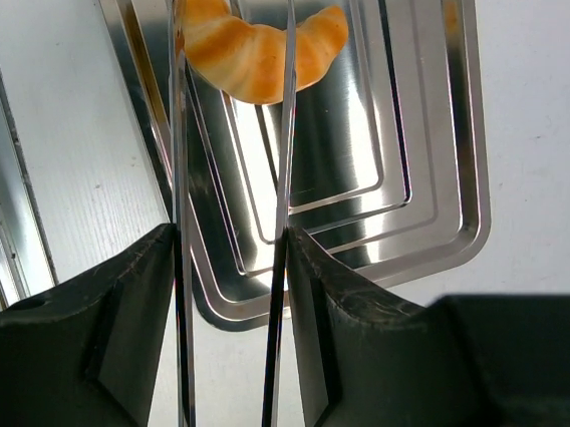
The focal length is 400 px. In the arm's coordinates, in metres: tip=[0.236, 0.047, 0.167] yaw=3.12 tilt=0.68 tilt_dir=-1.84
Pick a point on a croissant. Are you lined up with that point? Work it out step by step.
Croissant: pixel (237, 55)
Spot straight below the gripper: (199, 166)
Error right in the image ~ 0.021 m
Error up in the image ~ 0.075 m
Image right, in the arm's axes = (cos(yaw), sin(yaw)) = (cos(3.12), sin(3.12)) = (-1.000, 0.022)
Image up, in the arm's axes = (-sin(yaw), cos(yaw)) = (-0.022, -1.000)
Move = error right * image right + error up * image up = 0.021 * (-1.000, 0.022) + 0.075 * (-0.022, -1.000) = (-0.023, -0.075) m
Target = tip + move = (0.236, 0.047) + (-0.023, -0.075) = (0.213, -0.028) m
Length of the move = sqrt((-0.023)**2 + (-0.075)**2) = 0.078 m
Lined up (within 0.02 m)? 0.078 >= 0.02, so no
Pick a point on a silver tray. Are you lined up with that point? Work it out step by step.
Silver tray: pixel (390, 181)
Spot straight below the gripper: (199, 166)
Error right in the image ~ 0.154 m
Error up in the image ~ -0.017 m
Image right, in the arm's axes = (cos(yaw), sin(yaw)) = (cos(3.12), sin(3.12)) = (-1.000, 0.022)
Image up, in the arm's axes = (-sin(yaw), cos(yaw)) = (-0.022, -1.000)
Move = error right * image right + error up * image up = 0.154 * (-1.000, 0.022) + (-0.017) * (-0.022, -1.000) = (-0.154, 0.020) m
Target = tip + move = (0.236, 0.047) + (-0.154, 0.020) = (0.082, 0.067) m
Length of the move = sqrt((-0.154)**2 + 0.020**2) = 0.155 m
Lined up (within 0.02 m)? 0.155 >= 0.02, so no
